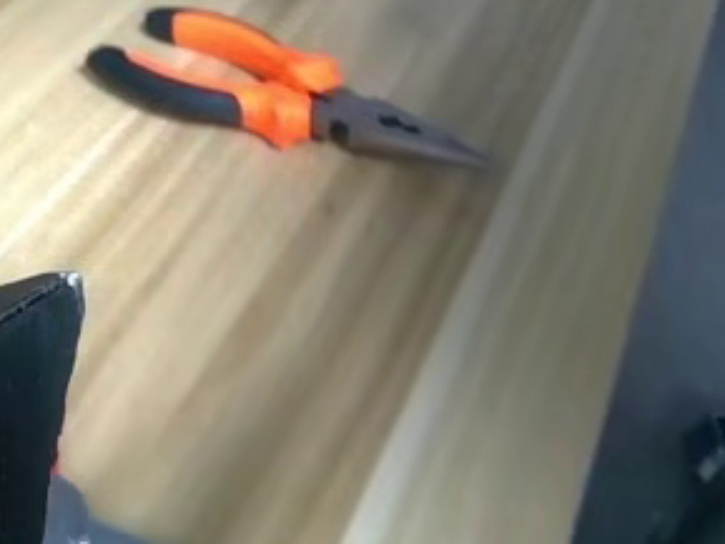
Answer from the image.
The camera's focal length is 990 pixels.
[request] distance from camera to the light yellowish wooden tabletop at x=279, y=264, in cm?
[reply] It's about 32.1 centimeters away.
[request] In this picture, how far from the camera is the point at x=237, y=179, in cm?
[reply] Roughly 34.7 centimeters.
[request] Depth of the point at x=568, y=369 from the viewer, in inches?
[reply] The depth is 11.8 inches.
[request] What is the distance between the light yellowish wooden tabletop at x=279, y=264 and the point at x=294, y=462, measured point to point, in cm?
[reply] It's about 7.3 centimeters.
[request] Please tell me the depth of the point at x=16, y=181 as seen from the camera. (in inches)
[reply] It's about 13.2 inches away.
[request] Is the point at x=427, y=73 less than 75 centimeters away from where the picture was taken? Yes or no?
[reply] Yes
